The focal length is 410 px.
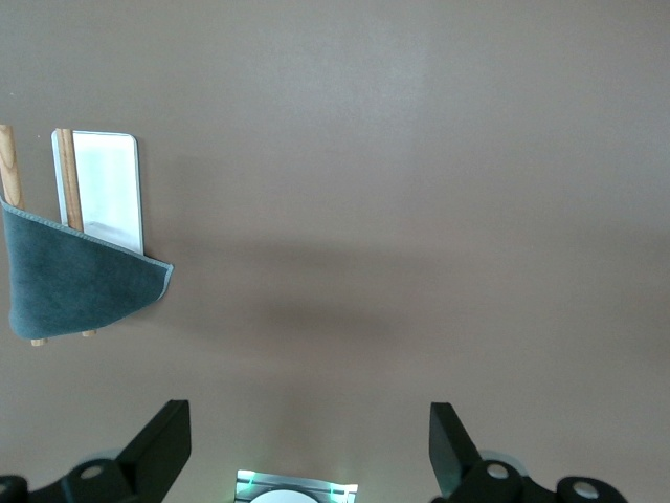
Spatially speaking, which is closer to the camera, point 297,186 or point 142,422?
point 297,186

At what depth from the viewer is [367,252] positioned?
1.824 ft

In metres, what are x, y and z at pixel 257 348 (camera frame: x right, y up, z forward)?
(-0.119, -0.136, 0.596)

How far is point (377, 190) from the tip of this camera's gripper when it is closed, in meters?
0.404

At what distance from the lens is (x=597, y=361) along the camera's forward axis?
59.0cm

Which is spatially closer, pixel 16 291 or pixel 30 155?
pixel 16 291

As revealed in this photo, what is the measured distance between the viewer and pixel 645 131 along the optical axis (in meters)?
0.509

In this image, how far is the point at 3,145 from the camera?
399 millimetres

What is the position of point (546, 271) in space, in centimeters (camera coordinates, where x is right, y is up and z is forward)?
(28.9, -2.2, 55.8)

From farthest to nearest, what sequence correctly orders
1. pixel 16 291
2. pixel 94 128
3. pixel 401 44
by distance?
pixel 94 128 > pixel 401 44 > pixel 16 291

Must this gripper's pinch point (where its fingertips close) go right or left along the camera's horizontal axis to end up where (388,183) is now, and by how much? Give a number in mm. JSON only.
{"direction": "right", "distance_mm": 77}

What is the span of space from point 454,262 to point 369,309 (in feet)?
0.446

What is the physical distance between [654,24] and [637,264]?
29.7cm

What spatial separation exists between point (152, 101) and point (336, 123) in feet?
0.774

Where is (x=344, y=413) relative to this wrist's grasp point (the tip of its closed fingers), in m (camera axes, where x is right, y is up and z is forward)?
(0.021, -0.179, 0.456)

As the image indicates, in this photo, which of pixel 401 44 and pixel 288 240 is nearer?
pixel 401 44

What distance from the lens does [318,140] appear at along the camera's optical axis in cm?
52.0

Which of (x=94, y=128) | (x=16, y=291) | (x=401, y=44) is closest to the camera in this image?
(x=16, y=291)

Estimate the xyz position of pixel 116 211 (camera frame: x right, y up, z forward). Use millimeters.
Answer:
(-300, 61, 546)

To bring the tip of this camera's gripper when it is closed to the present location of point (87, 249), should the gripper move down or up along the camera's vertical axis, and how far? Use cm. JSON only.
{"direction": "up", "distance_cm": 6.9}

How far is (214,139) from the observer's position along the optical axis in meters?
0.523

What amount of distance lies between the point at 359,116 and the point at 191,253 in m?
0.292

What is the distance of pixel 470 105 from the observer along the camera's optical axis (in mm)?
506

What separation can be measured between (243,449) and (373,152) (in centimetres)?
49.6

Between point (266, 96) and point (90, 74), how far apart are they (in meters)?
0.223

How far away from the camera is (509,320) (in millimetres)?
577

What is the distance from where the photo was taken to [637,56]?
48.8cm
